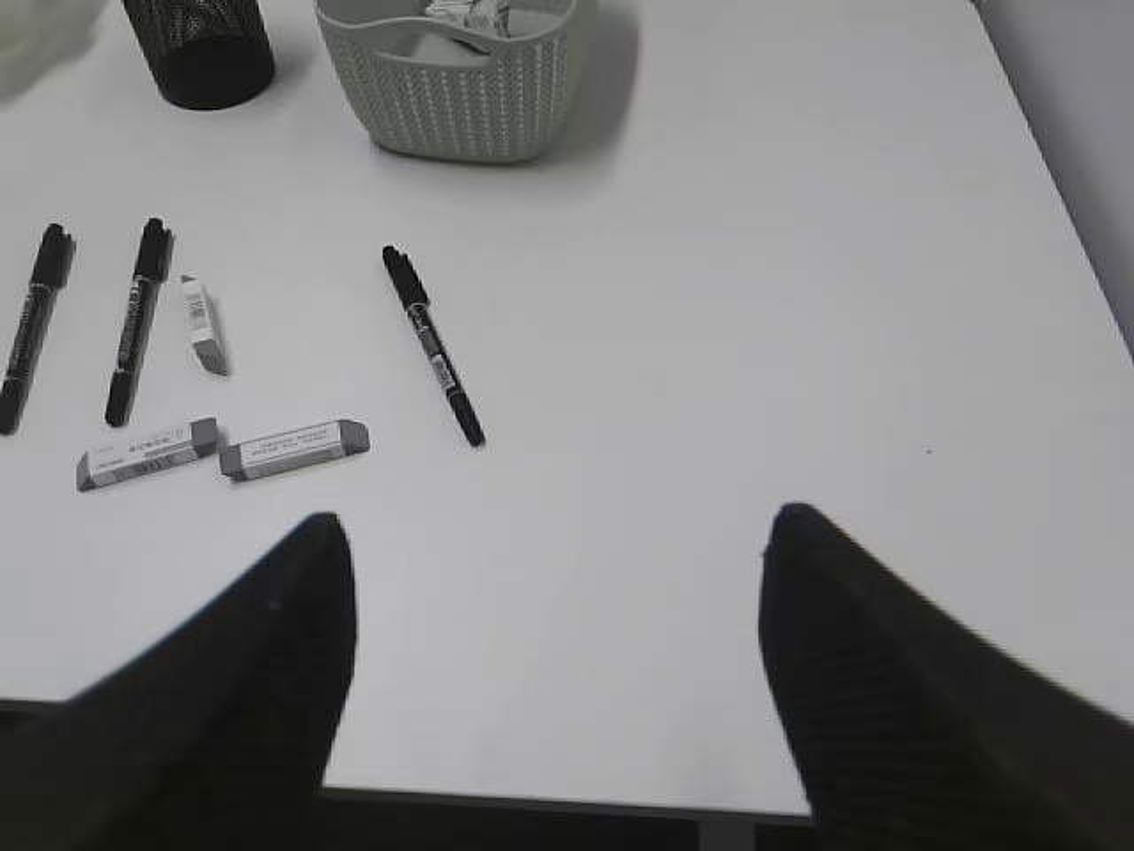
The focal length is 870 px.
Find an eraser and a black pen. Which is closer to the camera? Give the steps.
Eraser: pixel (305, 447), depth ≈ 39.5 cm
Black pen: pixel (408, 284), depth ≈ 45.8 cm
Comparison: 39.5 < 45.8
Answer: eraser
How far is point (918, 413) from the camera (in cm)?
41.5
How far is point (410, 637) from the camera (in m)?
0.351
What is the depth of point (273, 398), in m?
0.425
